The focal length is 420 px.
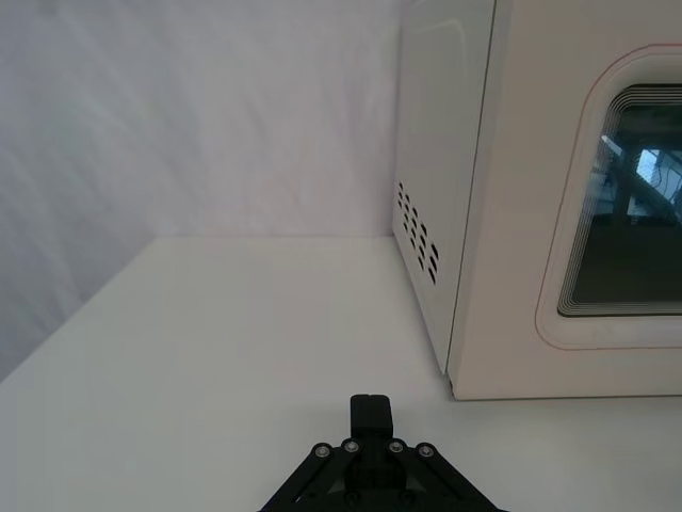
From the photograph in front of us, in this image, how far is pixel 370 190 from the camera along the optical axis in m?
0.497

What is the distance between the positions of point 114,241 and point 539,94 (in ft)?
1.677

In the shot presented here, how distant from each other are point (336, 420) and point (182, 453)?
0.087m

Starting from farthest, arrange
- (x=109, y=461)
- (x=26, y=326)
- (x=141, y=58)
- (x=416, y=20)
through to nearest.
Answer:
(x=26, y=326)
(x=141, y=58)
(x=416, y=20)
(x=109, y=461)

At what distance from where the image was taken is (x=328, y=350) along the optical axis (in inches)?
12.39

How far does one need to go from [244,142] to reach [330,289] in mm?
200

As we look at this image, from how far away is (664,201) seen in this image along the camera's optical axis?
208mm

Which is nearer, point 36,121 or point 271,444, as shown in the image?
point 271,444

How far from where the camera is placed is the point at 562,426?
9.60 inches

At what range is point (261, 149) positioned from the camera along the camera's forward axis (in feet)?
1.561

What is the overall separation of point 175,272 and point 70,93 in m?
0.226

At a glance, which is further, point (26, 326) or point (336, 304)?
point (26, 326)

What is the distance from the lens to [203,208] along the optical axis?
19.95 inches

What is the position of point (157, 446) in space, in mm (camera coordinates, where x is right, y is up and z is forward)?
(-105, -106, 234)

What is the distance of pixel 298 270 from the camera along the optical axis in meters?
0.436

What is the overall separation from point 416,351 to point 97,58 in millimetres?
430

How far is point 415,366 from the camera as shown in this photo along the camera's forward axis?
0.297 meters

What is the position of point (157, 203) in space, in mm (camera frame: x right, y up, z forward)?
(-224, 63, 503)

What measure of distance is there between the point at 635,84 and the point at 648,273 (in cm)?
10.4

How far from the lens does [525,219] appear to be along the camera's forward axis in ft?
0.659

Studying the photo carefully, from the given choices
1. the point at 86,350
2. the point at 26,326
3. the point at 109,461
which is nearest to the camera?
the point at 109,461

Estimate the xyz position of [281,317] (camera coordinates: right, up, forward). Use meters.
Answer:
(-0.053, -0.051, 0.355)
